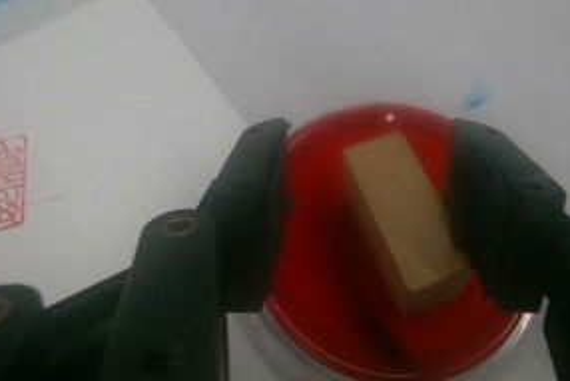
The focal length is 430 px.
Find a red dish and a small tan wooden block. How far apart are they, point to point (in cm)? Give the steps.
Red dish: at (329, 306), depth ≈ 10.6 cm
Small tan wooden block: at (397, 206), depth ≈ 9.2 cm
Difference in the image plane ≈ 3.0 cm
Depth difference = 10.6 - 9.2 = 1.4 cm
Straight-line distance = √(difference in the image plane² + depth difference²) = √(3.0² + 1.4²) = 3.3 cm
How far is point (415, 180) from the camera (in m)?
0.094
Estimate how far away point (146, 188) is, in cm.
13.4
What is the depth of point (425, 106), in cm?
15.1
